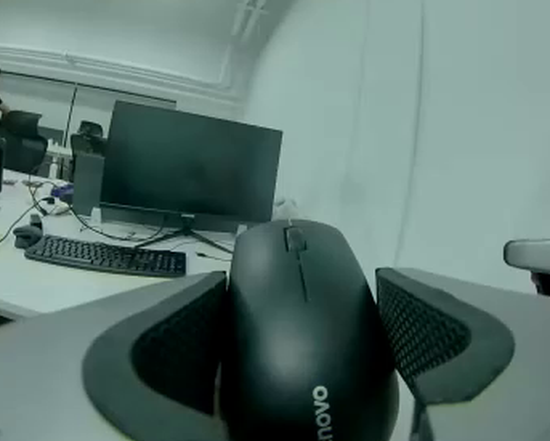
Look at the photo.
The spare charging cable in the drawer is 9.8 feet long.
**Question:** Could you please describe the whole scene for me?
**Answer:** A black Lenovo computer mouse is held close to the camera by a gripper. Behind it is a pale desk with a dark monitor, a black keyboard and some cables. Pale walls and dark chairs can be seen in the background.

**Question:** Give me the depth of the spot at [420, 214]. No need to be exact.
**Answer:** 2 feet

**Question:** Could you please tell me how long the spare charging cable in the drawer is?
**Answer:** The spare charging cable is 9.8 feet long.

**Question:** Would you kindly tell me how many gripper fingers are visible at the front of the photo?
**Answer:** Two gripper fingers.

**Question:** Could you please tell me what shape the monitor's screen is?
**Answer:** The monitor's screen is rectangular.

